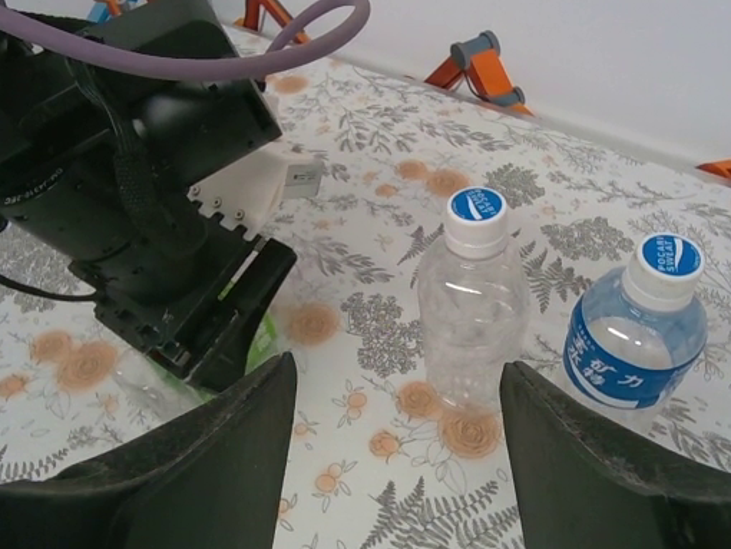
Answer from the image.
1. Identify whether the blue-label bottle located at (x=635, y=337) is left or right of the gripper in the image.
right
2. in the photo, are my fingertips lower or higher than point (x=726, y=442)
higher
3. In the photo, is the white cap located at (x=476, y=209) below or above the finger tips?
above
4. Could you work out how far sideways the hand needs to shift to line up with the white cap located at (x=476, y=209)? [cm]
right: 3.5 centimetres
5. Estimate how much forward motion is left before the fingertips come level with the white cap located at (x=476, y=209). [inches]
4.8 inches
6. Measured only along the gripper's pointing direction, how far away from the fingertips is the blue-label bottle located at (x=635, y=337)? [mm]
75 millimetres
